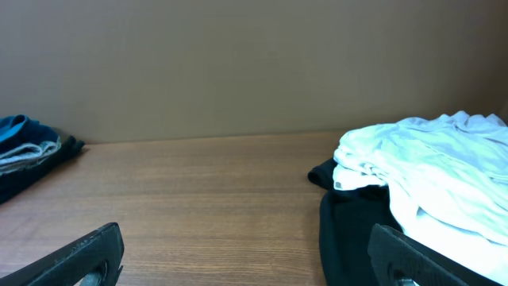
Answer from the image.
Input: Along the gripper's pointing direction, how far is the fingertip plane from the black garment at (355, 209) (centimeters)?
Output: About 19.7cm.
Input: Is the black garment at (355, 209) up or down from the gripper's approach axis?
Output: Down.
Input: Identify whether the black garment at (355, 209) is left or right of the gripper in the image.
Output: Right.
